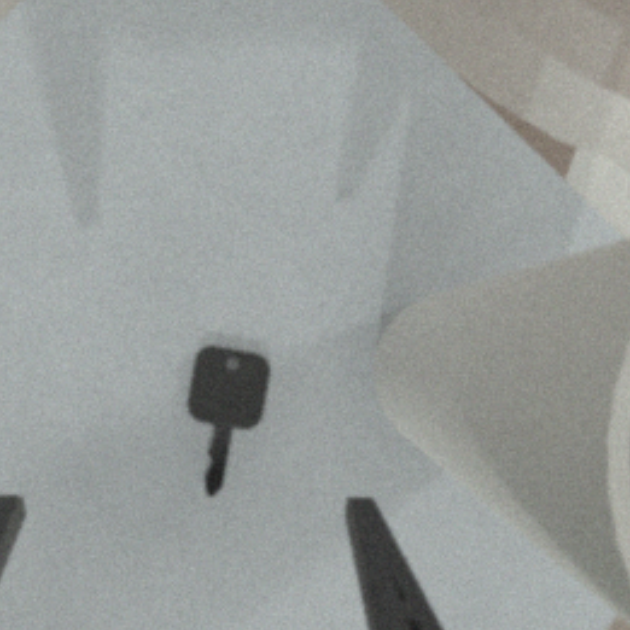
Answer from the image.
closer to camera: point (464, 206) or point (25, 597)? Point (25, 597)
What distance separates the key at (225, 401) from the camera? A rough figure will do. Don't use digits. Eighteen centimetres
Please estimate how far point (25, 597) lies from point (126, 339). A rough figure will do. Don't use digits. Seven centimetres
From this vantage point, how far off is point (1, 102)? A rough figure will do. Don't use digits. Sixteen centimetres
